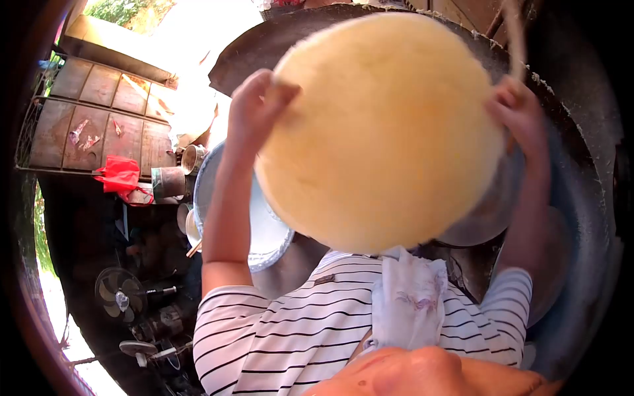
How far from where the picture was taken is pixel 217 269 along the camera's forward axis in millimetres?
269

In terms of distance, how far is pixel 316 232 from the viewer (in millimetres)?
337

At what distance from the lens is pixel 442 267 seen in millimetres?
248

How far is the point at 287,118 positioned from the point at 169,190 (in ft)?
5.800

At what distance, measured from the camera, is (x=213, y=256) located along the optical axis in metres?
0.278

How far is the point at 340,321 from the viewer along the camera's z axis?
0.193 meters

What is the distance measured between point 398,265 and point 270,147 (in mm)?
236

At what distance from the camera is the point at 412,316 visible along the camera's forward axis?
16.4 centimetres

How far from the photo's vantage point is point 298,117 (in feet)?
0.794

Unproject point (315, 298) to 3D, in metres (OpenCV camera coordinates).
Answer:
(-0.006, 0.135, 0.231)

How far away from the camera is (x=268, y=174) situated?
11.62 inches

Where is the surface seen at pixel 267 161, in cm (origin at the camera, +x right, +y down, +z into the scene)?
(-7.6, -4.3, 28.6)

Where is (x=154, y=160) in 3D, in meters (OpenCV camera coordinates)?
(-1.680, -0.317, 1.526)

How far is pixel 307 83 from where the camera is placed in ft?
0.697
